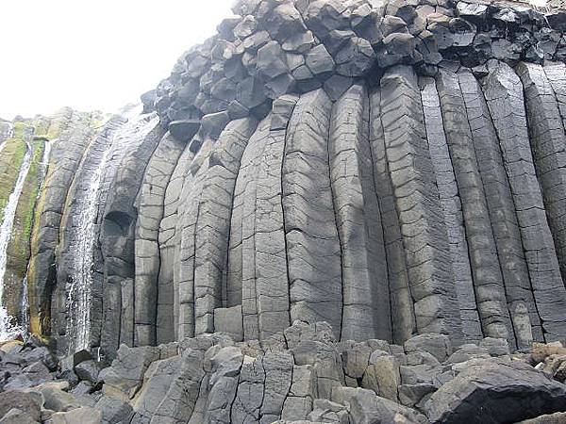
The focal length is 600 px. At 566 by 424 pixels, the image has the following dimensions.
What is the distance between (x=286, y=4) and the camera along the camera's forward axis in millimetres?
18547

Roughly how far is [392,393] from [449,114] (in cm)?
941

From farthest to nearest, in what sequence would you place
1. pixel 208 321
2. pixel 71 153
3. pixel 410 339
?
pixel 71 153 > pixel 208 321 > pixel 410 339

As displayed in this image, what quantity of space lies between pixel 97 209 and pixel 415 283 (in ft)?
37.8

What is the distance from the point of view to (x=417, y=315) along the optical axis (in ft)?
43.3

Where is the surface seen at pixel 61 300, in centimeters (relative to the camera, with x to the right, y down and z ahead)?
(-672, 268, 1819)

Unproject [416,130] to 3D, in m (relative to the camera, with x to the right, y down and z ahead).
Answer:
(3.56, -2.18, 15.96)

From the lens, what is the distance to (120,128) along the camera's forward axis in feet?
83.4

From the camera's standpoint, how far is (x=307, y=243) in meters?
13.9

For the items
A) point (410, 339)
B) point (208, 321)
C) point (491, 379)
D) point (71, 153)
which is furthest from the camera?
point (71, 153)

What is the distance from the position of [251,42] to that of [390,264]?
8752 millimetres

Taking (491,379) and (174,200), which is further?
(174,200)

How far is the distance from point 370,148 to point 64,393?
31.9ft

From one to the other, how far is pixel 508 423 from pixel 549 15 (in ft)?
54.8

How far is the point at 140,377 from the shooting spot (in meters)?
12.6

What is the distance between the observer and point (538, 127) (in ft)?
53.8

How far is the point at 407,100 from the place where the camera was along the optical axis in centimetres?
1670

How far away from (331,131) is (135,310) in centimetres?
743

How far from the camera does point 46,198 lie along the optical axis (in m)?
21.1

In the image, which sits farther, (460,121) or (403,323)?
(460,121)

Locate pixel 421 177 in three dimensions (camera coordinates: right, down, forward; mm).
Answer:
(3438, -856, 14891)

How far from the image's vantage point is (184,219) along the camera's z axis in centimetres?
1667

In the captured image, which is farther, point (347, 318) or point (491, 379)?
point (347, 318)
